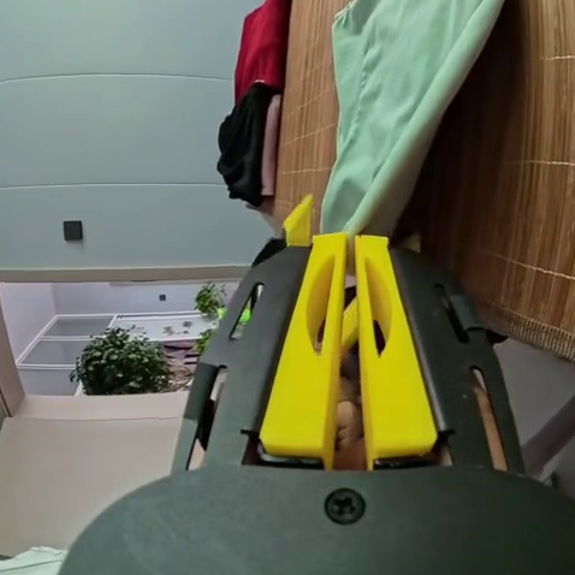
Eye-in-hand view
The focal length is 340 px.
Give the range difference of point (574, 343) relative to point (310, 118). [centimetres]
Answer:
Around -46.6 centimetres.
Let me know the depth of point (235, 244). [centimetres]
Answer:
Around 203.6 centimetres.
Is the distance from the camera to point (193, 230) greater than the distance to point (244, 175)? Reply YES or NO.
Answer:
YES.
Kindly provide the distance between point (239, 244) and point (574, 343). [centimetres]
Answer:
Around 196.1 centimetres.
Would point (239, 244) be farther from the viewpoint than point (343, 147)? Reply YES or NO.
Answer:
YES.
